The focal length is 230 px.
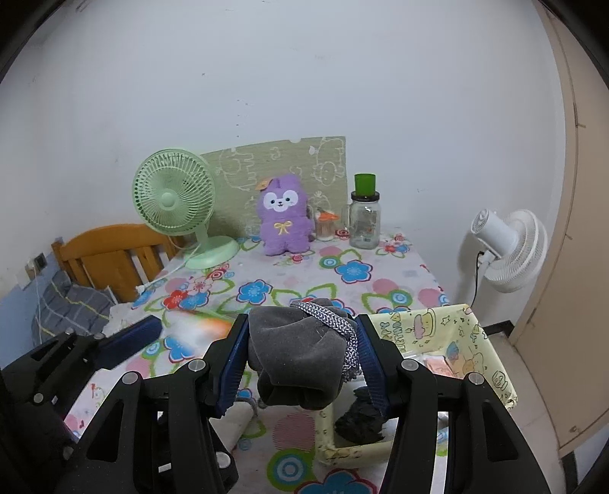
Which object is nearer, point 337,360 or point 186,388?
point 186,388

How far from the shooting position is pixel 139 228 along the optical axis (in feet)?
2.268

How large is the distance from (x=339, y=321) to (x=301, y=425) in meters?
0.218

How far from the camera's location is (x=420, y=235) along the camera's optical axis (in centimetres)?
72.0

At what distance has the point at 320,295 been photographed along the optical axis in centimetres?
45.5

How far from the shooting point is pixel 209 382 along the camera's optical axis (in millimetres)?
70

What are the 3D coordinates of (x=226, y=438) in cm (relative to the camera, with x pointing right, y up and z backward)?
(-8.8, -20.8, -20.4)

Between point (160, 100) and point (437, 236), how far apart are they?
3.371ft

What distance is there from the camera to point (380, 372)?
7.4cm

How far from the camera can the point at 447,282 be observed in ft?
2.663

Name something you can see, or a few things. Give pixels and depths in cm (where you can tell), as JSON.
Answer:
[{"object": "black-and-white woven band", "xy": [348, 331]}, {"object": "purple plush rabbit", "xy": [284, 216], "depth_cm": 58.2}, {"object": "green desk fan", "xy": [173, 199], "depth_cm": 44.7}, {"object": "yellow cartoon-print fabric box", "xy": [476, 342], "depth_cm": 20.4}, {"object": "green cap", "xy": [365, 184], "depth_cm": 51.8}]

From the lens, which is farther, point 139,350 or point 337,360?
point 139,350

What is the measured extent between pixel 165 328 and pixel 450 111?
94.3cm

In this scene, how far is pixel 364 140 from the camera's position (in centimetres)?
58.4

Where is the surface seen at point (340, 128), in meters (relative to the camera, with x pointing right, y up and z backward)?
(0.105, 0.367, -0.571)

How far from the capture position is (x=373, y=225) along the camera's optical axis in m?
0.557

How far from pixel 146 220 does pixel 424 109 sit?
821mm
